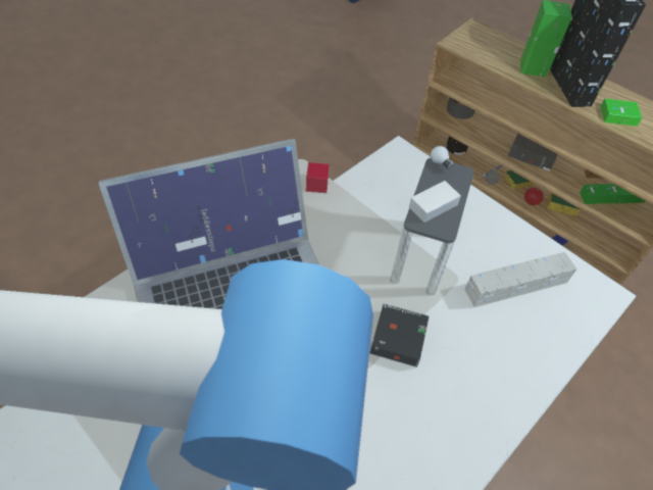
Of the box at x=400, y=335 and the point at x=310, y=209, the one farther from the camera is the point at x=310, y=209.
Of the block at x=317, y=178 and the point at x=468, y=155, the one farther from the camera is the point at x=468, y=155.
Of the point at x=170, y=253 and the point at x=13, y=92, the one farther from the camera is the point at x=13, y=92.
